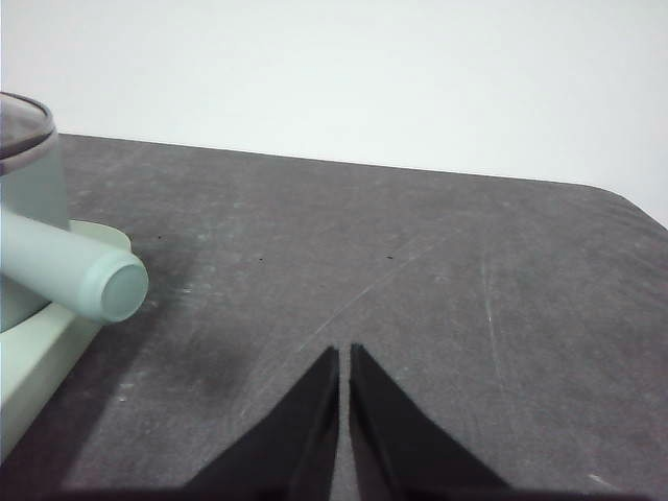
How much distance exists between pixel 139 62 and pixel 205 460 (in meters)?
0.595

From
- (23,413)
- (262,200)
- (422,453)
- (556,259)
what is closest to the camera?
(422,453)

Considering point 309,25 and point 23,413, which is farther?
point 309,25

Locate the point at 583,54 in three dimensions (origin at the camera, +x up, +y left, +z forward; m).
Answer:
(0.267, -0.332, 0.650)

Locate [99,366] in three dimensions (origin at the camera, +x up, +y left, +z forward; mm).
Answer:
(-76, 155, 302)

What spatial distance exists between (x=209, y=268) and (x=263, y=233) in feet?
0.283

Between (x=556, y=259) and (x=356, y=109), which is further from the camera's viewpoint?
(x=356, y=109)

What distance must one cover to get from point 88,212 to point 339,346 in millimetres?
316

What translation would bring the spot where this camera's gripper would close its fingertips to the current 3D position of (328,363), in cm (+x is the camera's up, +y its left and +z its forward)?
(0.3, 0.4, -1.4)

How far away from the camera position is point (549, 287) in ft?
1.489

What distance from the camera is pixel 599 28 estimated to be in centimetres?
63.3

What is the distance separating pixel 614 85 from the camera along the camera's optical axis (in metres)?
0.667

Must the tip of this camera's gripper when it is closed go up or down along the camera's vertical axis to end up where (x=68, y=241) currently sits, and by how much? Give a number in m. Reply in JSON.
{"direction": "up", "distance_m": 0.033}

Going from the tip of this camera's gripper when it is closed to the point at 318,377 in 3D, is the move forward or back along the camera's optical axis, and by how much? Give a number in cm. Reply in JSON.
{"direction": "back", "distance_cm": 2.1}

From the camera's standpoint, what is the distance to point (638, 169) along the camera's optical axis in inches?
28.60

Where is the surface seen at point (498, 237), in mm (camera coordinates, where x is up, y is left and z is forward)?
(13, -180, 543)

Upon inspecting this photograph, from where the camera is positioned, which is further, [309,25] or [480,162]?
[480,162]

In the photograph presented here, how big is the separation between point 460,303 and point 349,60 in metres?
0.411

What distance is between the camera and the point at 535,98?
0.680 meters

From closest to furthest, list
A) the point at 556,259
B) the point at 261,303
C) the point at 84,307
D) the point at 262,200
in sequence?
the point at 84,307, the point at 261,303, the point at 556,259, the point at 262,200

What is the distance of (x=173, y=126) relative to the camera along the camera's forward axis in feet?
2.312

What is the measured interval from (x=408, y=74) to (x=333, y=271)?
14.60 inches

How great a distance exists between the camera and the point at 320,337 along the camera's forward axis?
0.351 m

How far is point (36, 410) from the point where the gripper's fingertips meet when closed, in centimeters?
19.6

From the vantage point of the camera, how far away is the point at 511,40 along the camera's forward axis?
64.5 cm

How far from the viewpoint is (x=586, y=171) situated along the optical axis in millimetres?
730

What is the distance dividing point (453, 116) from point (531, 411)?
492mm
